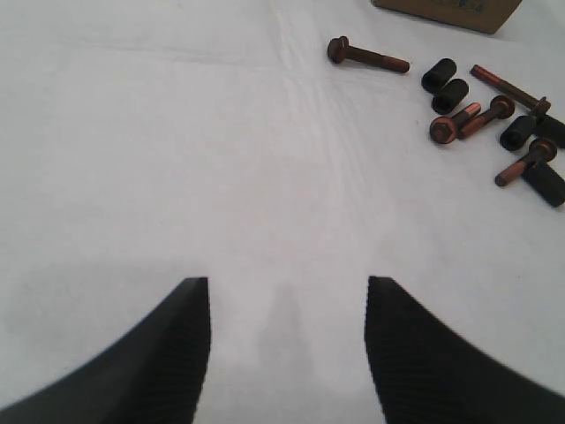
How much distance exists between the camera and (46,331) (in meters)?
0.172

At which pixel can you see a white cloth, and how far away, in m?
(177, 159), 0.239 m

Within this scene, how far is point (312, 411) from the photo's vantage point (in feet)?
0.611

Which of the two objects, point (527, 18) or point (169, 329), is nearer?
point (169, 329)

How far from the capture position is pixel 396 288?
107 millimetres

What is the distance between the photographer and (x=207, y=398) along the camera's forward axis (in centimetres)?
17.6

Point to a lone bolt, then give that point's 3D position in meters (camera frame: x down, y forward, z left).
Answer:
(366, 56), at (-0.107, 0.342, -0.065)

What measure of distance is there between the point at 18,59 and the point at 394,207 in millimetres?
233

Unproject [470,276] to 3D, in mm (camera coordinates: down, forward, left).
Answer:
(49, 260, -111)

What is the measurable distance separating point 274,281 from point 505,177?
20.2 centimetres

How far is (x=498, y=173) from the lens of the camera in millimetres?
329

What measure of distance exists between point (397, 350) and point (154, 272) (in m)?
0.134

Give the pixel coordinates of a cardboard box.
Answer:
[449,10]

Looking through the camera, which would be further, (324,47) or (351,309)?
(324,47)

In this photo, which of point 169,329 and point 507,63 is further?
point 507,63

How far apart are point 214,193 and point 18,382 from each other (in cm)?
11.7

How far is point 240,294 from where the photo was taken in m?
0.206

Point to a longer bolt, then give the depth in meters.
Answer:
(508,89), 0.393 meters

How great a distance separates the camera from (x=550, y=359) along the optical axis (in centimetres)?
24.4

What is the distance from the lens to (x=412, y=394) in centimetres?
8.4

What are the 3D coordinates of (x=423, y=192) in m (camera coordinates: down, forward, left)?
(-0.001, 0.288, -0.093)
